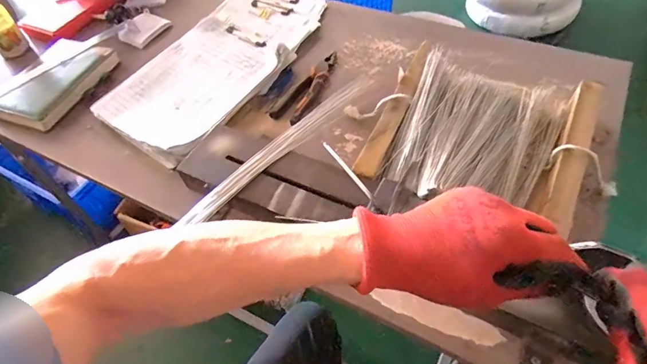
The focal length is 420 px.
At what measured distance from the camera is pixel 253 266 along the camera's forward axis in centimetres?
29.9

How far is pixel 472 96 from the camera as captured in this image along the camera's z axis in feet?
2.015

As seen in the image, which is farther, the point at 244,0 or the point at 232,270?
the point at 244,0

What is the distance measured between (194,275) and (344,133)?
0.405 m

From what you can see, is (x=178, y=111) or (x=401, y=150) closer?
(x=401, y=150)

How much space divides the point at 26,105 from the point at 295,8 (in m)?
0.554

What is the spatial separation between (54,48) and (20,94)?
10.5cm

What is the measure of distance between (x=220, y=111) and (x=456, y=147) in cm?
37.4

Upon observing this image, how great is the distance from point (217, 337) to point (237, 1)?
2.520ft

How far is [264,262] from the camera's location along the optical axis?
0.297 metres

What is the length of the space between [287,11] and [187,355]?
2.628 feet

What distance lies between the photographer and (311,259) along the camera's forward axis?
0.292 m

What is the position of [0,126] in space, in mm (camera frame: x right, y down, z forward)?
(-592, -101, 760)

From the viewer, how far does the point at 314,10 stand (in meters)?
0.841

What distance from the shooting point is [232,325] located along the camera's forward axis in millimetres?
1005

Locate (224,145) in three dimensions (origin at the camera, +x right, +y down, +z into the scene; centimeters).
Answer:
(-14.5, -5.4, 61.1)

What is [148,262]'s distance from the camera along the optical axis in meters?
0.299

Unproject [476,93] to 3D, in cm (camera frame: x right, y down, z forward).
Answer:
(22.8, -13.2, 62.0)

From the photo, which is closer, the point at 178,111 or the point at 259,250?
the point at 259,250

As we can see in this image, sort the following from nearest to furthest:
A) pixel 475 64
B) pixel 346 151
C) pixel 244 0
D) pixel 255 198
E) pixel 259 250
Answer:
pixel 259 250
pixel 255 198
pixel 346 151
pixel 475 64
pixel 244 0

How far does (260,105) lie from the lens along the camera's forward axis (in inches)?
28.31

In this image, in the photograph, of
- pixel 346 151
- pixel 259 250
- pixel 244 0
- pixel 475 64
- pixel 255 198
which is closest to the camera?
pixel 259 250

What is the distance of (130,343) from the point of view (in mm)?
942
